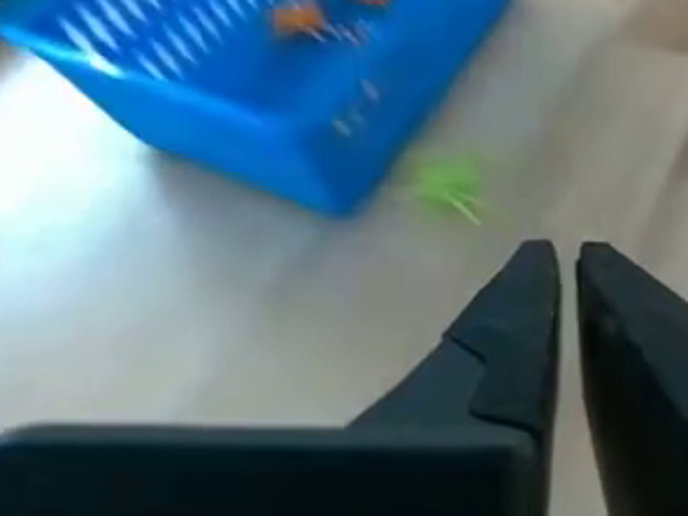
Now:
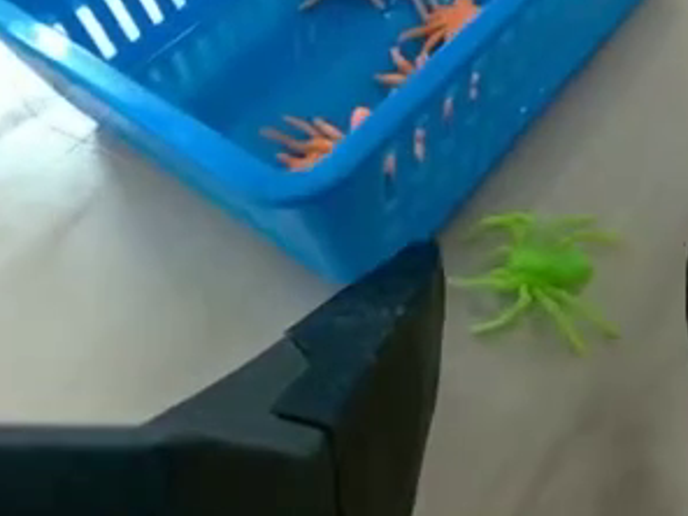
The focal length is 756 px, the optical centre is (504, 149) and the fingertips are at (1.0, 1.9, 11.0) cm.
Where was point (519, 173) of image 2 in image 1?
[430, 132]
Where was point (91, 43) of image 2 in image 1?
[153, 77]
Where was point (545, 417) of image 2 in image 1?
[464, 275]
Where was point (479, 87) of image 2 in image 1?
[399, 71]
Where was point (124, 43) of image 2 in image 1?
[172, 76]
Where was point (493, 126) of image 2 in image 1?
[411, 98]
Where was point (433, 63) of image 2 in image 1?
[367, 52]
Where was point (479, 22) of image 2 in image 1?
[392, 29]
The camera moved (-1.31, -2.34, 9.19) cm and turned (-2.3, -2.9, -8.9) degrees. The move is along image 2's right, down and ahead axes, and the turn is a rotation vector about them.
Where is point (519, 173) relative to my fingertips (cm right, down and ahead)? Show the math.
In image 1: (430, 132)
Lens distortion: small
Without the rotation = (430, 132) rotated by (2.3, 2.9, 8.9) degrees = (474, 94)
Shift in y = 94 - 173 = -79 px
Pixels from centre = 94 - 149 = -55 px
Depth = (focal length * move down - pixels from centre * move ahead) / shift = (756 * (-2.34) - (-55) * 9.19) / (-79) = (-1769.04 - (-505.45)) / (-79) = -1263.59 / (-79) = 16.0 cm
Right of the camera = (x - centre x) * depth / focal length = (519 - 504) * 16.0 / 756 = 0.3 cm
Down from the camera = (y - centre y) * depth / focal length = (173 - 149) * 16.0 / 756 = 0.5 cm
From the fingertips = (right, down, depth) - fingertips = (0.3, 0.5, 16.0) - (1.0, 1.9, 11.0) = (-0.7, -1.4, 5.0) cm
Between the fingers? no
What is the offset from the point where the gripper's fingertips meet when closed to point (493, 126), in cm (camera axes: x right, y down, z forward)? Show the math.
In image 1: (411, 98)
Lens distortion: small
Without the rotation = (411, 98) rotated by (2.3, 2.9, 8.9) degrees = (461, 57)
Shift in y = 57 - 126 = -69 px
Pixels from centre = 57 - 149 = -92 px
Depth = (focal length * move down - pixels from centre * move ahead) / shift = (756 * (-2.34) - (-92) * 9.19) / (-69) = (-1769.04 - (-845.48)) / (-69) = -923.56 / (-69) = 13.4 cm
Right of the camera = (x - centre x) * depth / focal length = (493 - 504) * 13.4 / 756 = -0.2 cm
Down from the camera = (y - centre y) * depth / focal length = (126 - 149) * 13.4 / 756 = -0.4 cm
From the fingertips = (right, down, depth) - fingertips = (-0.2, -0.4, 13.4) - (1.0, 1.9, 11.0) = (-1.2, -2.3, 2.4) cm
Between the fingers? no
